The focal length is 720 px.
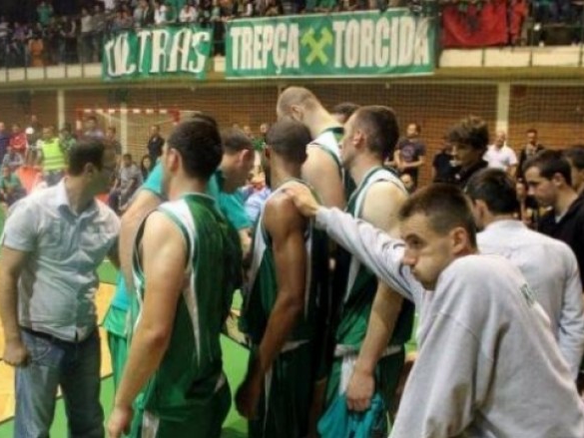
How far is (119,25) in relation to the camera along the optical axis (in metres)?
16.9

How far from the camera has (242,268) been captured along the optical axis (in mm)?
2610

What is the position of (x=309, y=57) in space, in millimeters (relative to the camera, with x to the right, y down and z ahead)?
(335, -3034, 13553)

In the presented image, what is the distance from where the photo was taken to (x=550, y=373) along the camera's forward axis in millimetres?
1404

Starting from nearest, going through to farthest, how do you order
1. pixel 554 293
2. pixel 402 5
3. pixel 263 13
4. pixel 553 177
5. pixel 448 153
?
pixel 554 293, pixel 553 177, pixel 448 153, pixel 402 5, pixel 263 13

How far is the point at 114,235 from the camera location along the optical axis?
3170 mm

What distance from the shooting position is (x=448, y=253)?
5.04 ft

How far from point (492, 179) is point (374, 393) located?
90cm

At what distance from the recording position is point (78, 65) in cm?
1862

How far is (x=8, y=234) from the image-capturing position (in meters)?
2.87

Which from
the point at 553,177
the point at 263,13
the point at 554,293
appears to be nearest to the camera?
the point at 554,293

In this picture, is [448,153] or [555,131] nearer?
[448,153]

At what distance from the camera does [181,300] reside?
219 cm

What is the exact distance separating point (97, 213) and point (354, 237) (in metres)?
1.31

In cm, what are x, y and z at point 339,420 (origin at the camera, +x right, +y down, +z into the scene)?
(17, 73, 261)

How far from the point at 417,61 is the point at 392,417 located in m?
9.87

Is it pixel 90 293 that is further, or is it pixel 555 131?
pixel 555 131

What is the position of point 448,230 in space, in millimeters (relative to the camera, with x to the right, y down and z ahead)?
(330, 25, 1535)

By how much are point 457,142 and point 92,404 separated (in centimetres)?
224

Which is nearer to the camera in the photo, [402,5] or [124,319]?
[124,319]

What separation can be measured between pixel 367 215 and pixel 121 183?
10328 mm

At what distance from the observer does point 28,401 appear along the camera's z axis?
115 inches

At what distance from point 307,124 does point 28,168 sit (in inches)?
452
